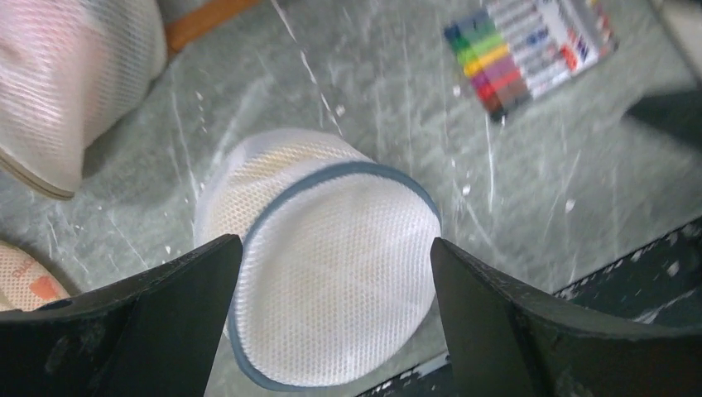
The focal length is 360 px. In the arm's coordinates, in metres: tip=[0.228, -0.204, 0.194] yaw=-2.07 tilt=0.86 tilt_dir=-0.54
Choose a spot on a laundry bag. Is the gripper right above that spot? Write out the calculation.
Laundry bag: at (332, 217)
Where the gripper would land: (333, 223)
Error right in the picture: about -0.001 m
Error up in the picture: about 0.004 m
Picture right, in the arm's axes = (cos(yaw), sin(yaw)) = (cos(-2.07), sin(-2.07)) = (-0.479, -0.878)
Picture up, in the arm's axes = (-sin(yaw), cos(yaw)) = (0.878, -0.479)
Move = error right * picture right + error up * picture up = -0.001 * (-0.479, -0.878) + 0.004 * (0.878, -0.479) = (0.004, -0.001) m
Goal = tip + move = (0.228, -0.204) + (0.004, -0.001) = (0.232, -0.205) m
Length of the move = sqrt(0.004^2 + (-0.001)^2) = 0.004 m
Lined up (within 0.02 m)? 0.004 < 0.02, so yes
